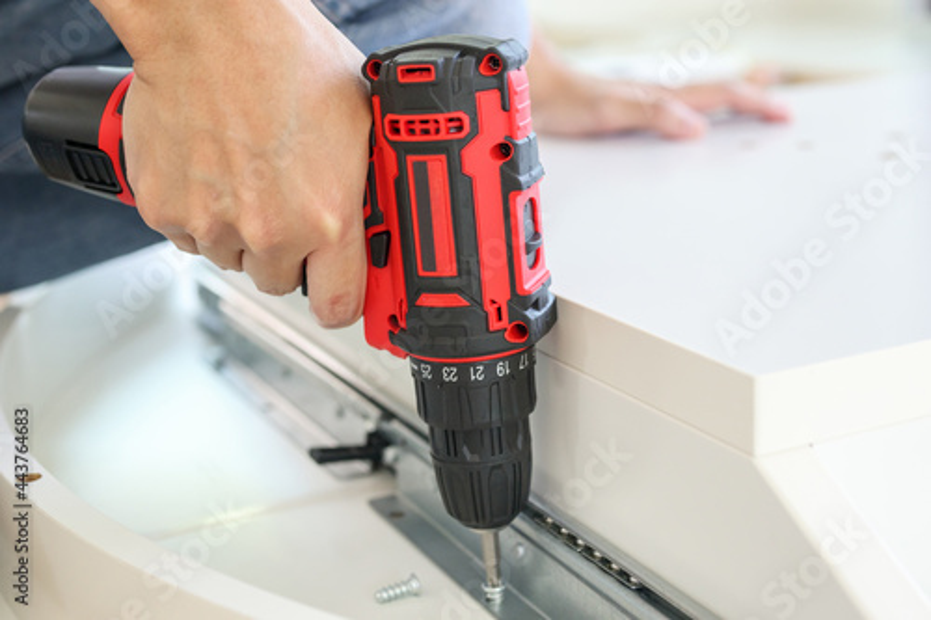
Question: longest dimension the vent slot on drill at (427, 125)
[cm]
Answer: 2.7 cm

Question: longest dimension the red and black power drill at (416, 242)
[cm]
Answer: 18.6 cm

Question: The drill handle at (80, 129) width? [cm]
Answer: 5.1 cm

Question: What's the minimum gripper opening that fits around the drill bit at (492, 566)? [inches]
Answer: 0.2 in

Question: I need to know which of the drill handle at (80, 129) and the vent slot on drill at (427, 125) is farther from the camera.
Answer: The drill handle

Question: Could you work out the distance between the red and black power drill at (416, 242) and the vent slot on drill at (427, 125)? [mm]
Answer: 41 mm

